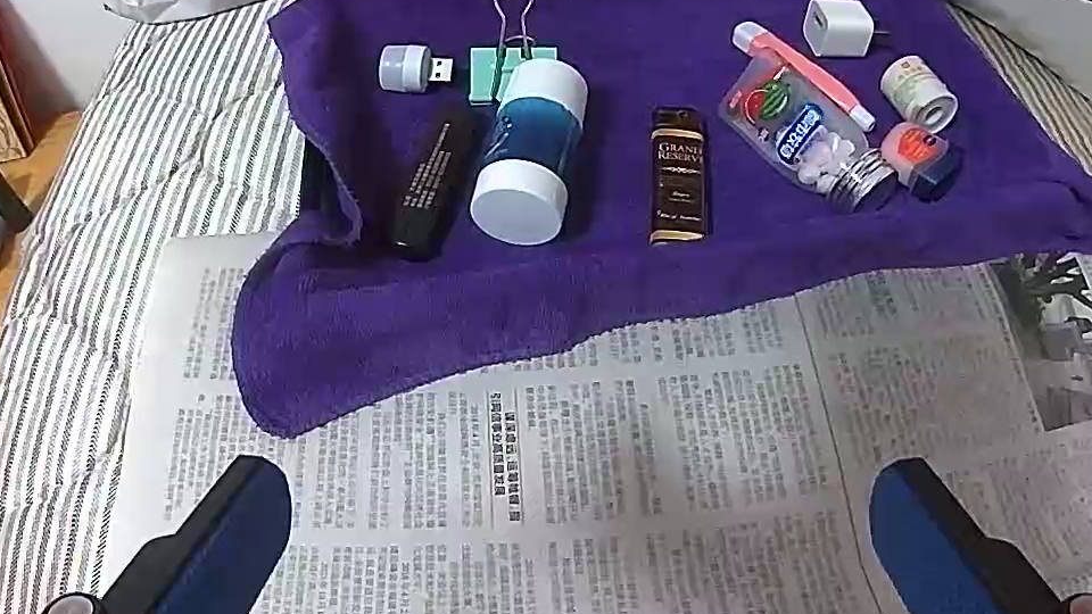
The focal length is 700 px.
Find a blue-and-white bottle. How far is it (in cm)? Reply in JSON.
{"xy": [530, 152], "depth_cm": 25.7}
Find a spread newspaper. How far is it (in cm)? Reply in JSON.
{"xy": [593, 613], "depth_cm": 19.8}
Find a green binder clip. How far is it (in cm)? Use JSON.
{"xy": [507, 56], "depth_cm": 31.2}
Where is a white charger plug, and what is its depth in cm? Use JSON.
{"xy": [834, 27], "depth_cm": 32.7}
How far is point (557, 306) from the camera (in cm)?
23.6
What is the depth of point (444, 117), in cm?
29.9
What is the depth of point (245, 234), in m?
0.280
